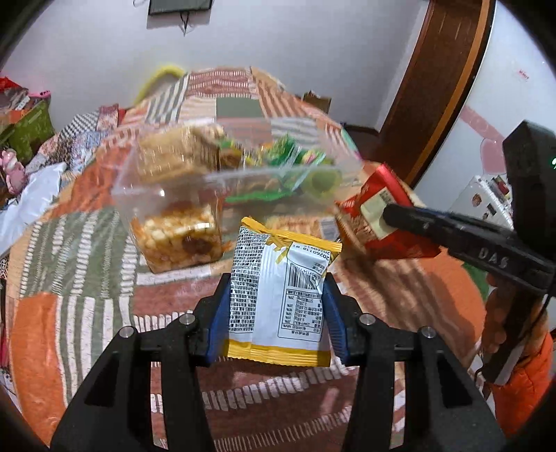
The estimated depth of the spot at 419,159 from the camera is 112.8cm.
The real-world distance between the spot at 385,142 and the spot at 305,113 is approximately 198.9cm.
The segment joining the spot at 111,115 and the spot at 428,118 has a length of 232.6cm.
The range from the camera to the spot at 428,118 is 144.2cm.
